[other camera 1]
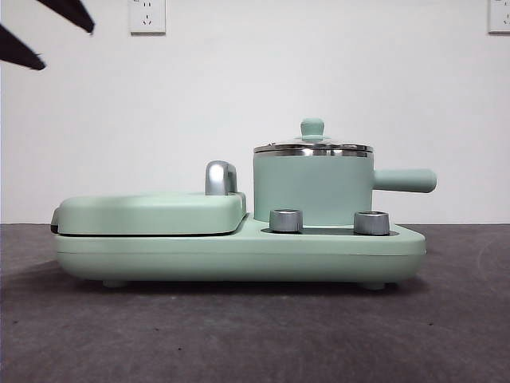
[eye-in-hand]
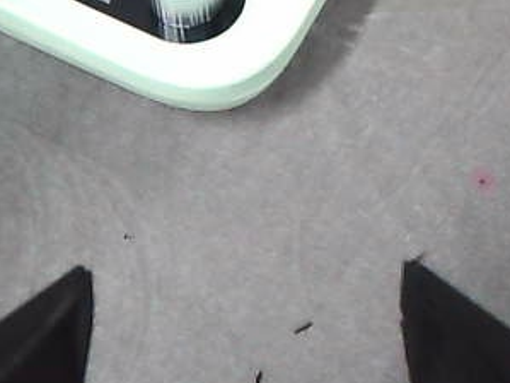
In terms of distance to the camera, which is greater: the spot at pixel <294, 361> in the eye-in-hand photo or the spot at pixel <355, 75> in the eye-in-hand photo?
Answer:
The spot at pixel <355, 75> in the eye-in-hand photo
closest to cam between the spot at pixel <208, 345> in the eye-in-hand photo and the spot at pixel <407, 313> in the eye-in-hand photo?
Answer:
The spot at pixel <407, 313> in the eye-in-hand photo
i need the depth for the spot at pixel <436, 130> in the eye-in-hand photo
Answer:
About 364 millimetres
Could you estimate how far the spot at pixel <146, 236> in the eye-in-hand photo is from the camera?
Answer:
About 341 millimetres
